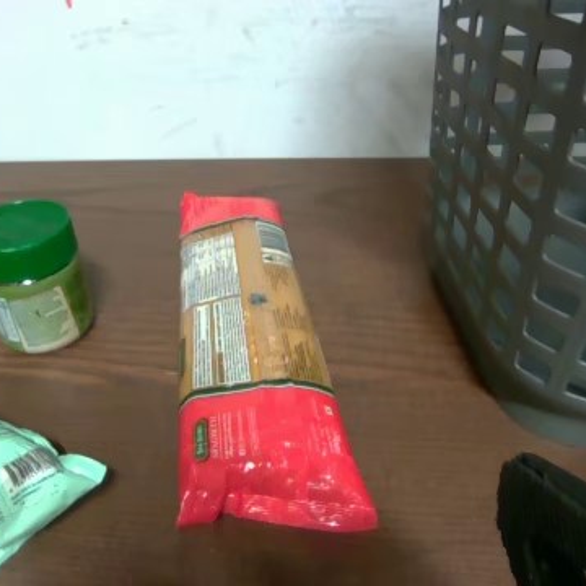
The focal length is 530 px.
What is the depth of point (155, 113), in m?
0.586
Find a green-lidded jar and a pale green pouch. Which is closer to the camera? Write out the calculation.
Green-lidded jar: at (17, 238), depth ≈ 31.6 cm
Pale green pouch: at (38, 479), depth ≈ 24.0 cm
Comparison: 24.0 < 31.6
Answer: pale green pouch
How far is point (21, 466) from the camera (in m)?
0.238
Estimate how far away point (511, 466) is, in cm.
9.0
